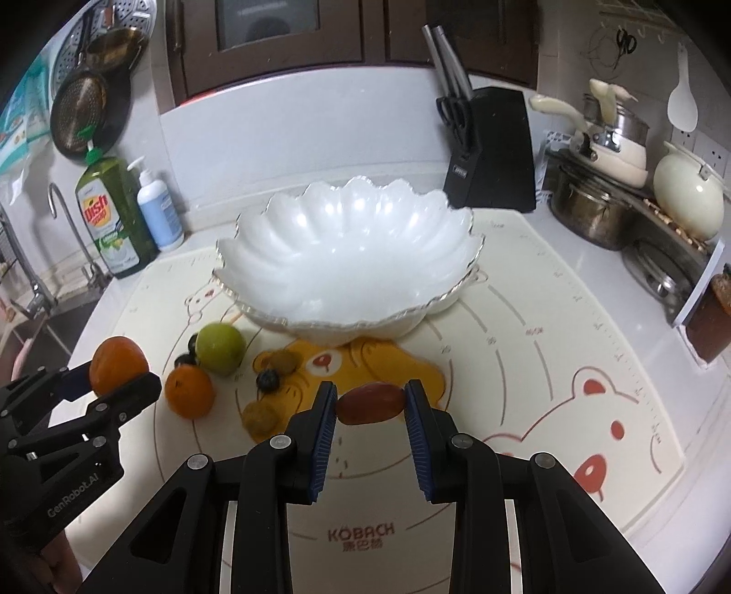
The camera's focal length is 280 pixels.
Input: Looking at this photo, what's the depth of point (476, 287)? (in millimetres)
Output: 312 millimetres
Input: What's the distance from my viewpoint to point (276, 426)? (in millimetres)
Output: 204 millimetres
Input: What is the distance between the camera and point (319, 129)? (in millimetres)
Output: 400 millimetres
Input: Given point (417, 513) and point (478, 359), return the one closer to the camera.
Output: point (417, 513)
